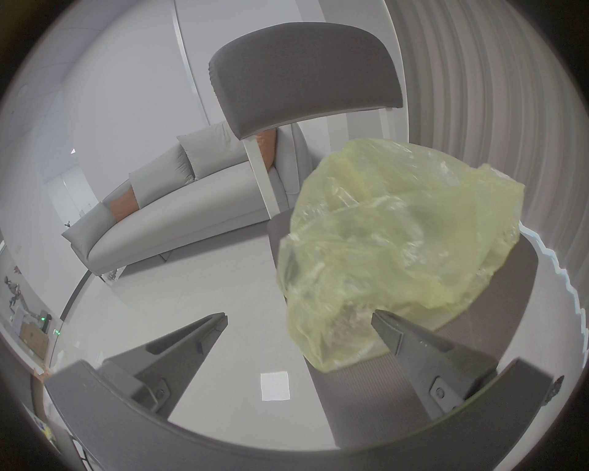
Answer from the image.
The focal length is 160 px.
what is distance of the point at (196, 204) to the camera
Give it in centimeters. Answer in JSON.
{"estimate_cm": 81.0}
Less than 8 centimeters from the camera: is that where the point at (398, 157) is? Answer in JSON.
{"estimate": false}
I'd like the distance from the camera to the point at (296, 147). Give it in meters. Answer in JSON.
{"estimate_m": 0.722}
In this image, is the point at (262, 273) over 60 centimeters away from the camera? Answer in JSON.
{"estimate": true}
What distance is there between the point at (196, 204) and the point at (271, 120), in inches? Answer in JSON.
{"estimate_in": 30.5}
